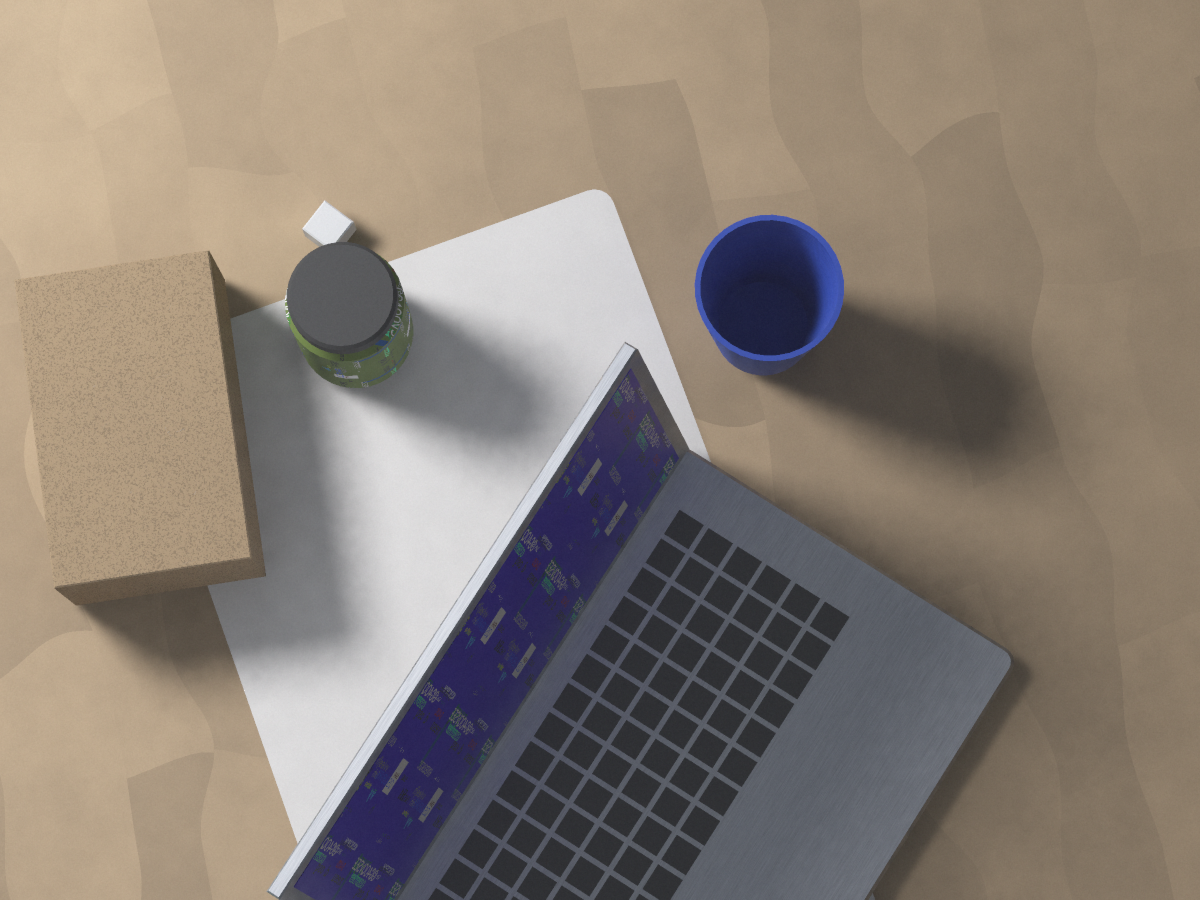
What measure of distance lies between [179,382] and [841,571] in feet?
1.239

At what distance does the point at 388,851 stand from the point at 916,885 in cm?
29.7

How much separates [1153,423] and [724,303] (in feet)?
0.816

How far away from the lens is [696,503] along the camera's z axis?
202.1 centimetres

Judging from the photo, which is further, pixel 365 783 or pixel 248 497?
pixel 248 497

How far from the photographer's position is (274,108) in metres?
2.074

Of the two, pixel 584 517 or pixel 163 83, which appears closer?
pixel 584 517

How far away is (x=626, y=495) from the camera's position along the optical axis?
77.22 inches

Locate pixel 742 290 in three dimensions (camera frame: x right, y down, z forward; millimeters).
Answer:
(80, -90, 2049)

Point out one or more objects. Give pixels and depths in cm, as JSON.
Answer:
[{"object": "cup", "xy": [768, 292], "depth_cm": 204.9}, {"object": "block", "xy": [328, 226], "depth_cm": 204.1}]

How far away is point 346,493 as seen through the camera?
2.037 metres

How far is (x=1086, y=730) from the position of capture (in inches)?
79.16

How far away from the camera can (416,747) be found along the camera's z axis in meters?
1.862

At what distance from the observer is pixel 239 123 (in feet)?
6.800

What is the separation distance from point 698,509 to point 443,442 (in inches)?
5.84

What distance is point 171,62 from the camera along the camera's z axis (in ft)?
6.821

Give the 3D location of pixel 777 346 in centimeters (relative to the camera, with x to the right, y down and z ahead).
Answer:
(9.9, -5.8, 204.4)
